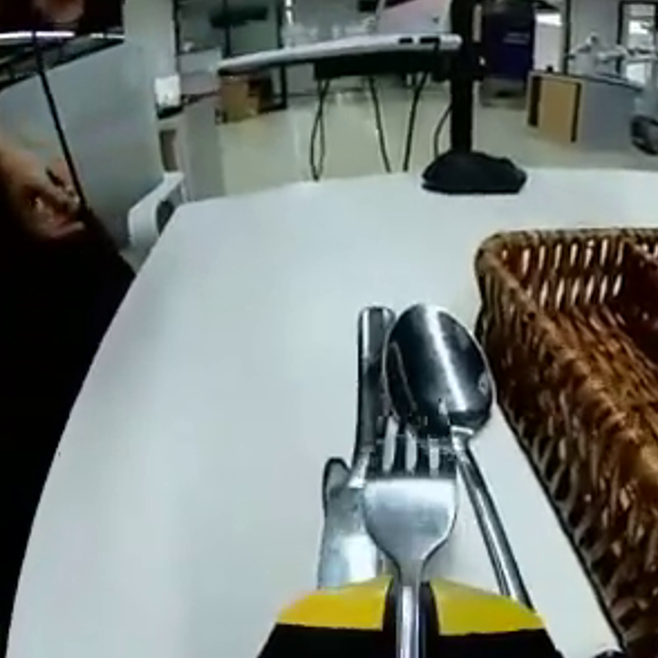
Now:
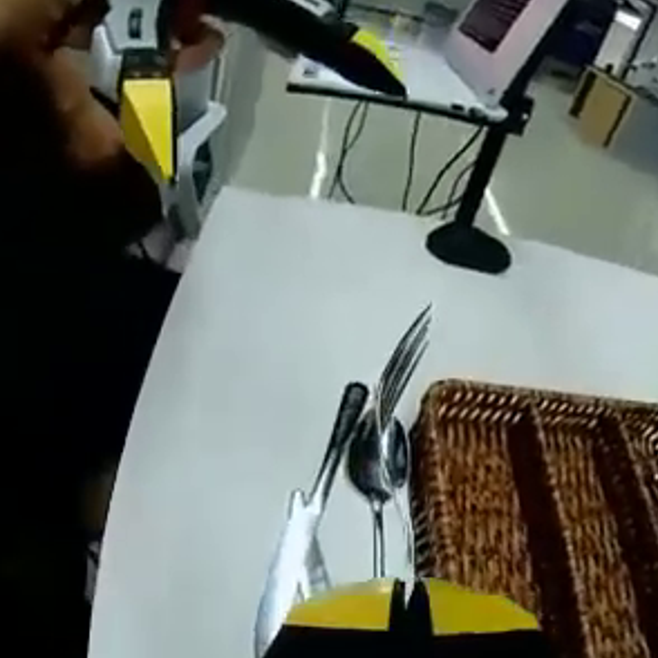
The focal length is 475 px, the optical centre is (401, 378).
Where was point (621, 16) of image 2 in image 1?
[541, 18]
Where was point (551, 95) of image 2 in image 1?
[505, 115]
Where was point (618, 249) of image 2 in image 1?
hidden
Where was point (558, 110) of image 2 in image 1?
[517, 126]
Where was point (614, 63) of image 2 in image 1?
[553, 62]
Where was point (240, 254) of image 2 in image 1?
[204, 243]
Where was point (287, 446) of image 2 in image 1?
[290, 403]
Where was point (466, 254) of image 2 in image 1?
[473, 179]
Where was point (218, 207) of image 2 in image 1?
[176, 220]
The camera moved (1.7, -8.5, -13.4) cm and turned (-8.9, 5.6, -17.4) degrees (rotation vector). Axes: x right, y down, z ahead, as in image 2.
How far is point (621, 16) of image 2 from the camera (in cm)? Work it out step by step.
In image 1: (541, 18)
Lens distortion: too large to triangulate
Depth ≈ 423.5 cm
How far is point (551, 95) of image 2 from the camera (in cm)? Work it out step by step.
In image 1: (505, 115)
Lens distortion: too large to triangulate
Depth ≈ 553.7 cm
